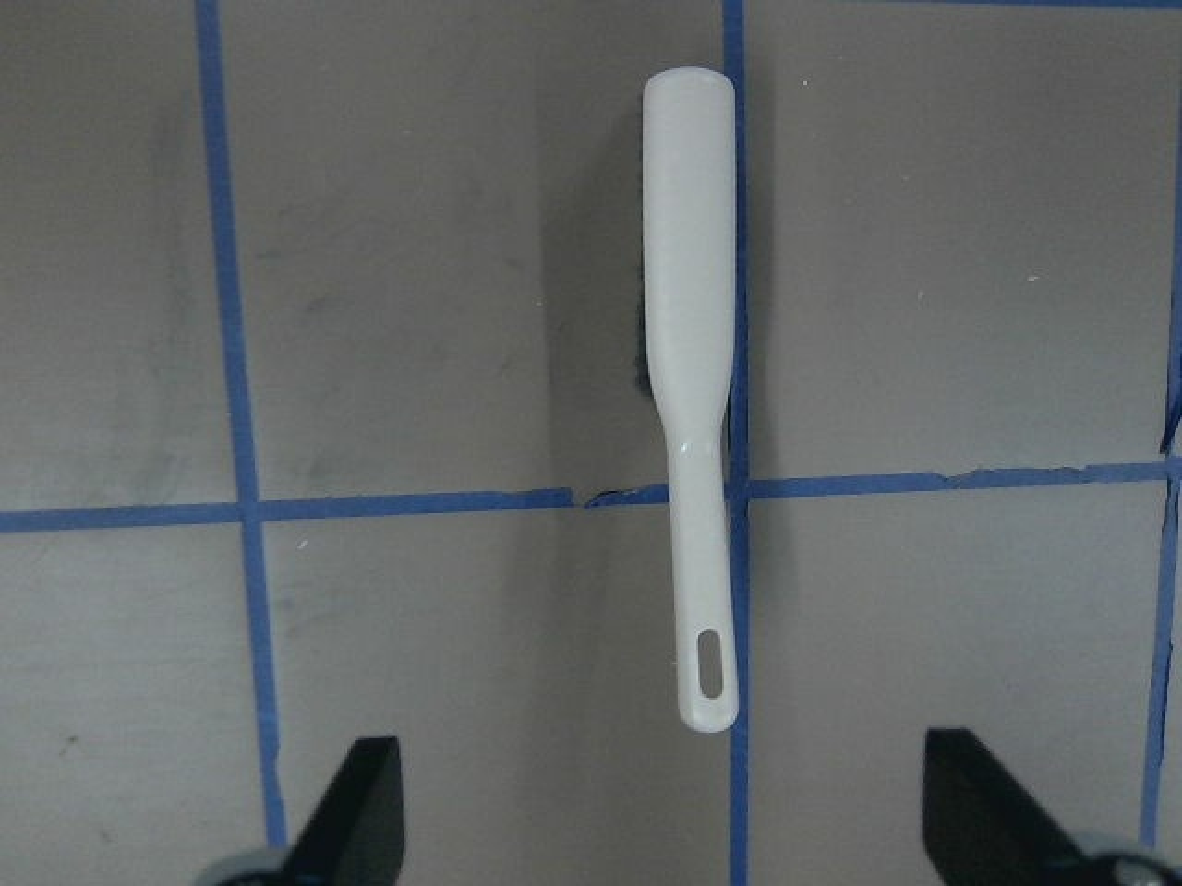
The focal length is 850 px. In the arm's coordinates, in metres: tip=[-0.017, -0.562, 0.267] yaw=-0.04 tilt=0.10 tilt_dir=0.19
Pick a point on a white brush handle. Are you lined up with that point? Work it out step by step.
White brush handle: pixel (687, 100)
Going straight down, the gripper lands at: (569, 523)
Gap right in the picture ≈ 0.049 m
Gap up in the picture ≈ 0.186 m
Picture right, in the arm's axes = (cos(yaw), sin(yaw)) = (cos(-0.04), sin(-0.04)) = (0.999, -0.040)
Picture up, in the arm's axes = (-sin(yaw), cos(yaw)) = (0.040, 0.999)
Move = gap right × picture right + gap up × picture up = 0.049 × (0.999, -0.040) + 0.186 × (0.040, 0.999) = (0.056, 0.184) m
Target = tip + move = (-0.017, -0.562) + (0.056, 0.184) = (0.039, -0.378) m
Length of the move = √(0.056² + 0.184²) = 0.192 m
Lined up (within 0.02 m)? 0.192 ≥ 0.02, so no
